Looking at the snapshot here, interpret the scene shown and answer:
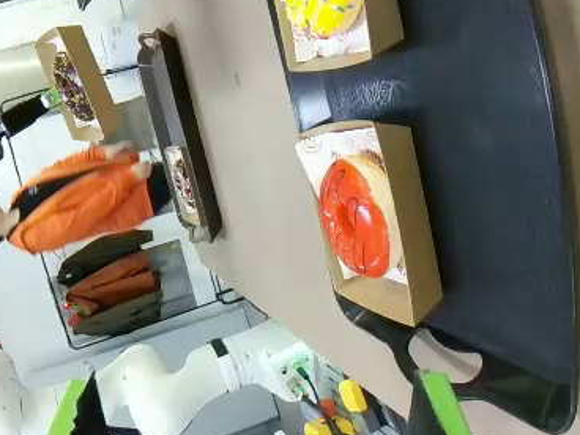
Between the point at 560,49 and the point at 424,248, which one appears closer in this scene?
the point at 560,49

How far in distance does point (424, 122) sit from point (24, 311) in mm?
4469

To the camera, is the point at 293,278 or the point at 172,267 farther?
the point at 172,267

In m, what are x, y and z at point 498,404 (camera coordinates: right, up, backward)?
(0.133, -0.116, -0.332)

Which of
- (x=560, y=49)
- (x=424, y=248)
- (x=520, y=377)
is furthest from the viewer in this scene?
(x=424, y=248)

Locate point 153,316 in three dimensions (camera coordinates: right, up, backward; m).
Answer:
(-1.075, -0.782, -4.397)

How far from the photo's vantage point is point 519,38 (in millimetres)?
269

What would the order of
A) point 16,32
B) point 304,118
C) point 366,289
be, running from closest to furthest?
1. point 366,289
2. point 304,118
3. point 16,32

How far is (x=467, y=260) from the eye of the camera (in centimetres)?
36.8

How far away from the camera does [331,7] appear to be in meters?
0.363

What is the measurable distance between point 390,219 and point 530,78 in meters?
0.147

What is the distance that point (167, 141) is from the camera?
1.174 meters

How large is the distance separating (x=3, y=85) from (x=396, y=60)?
14.006ft

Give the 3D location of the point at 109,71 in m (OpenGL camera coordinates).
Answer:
(-1.386, 1.141, -4.188)

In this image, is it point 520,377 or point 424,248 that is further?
point 424,248

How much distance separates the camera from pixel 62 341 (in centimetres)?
431.0

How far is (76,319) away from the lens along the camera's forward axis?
411.4cm

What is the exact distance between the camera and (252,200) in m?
0.788

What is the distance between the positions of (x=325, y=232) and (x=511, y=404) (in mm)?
222

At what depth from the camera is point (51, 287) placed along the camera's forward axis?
166.72 inches

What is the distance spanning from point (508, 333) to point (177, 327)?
4.387 m

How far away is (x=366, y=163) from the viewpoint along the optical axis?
0.398 m

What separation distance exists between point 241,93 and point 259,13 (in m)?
0.139
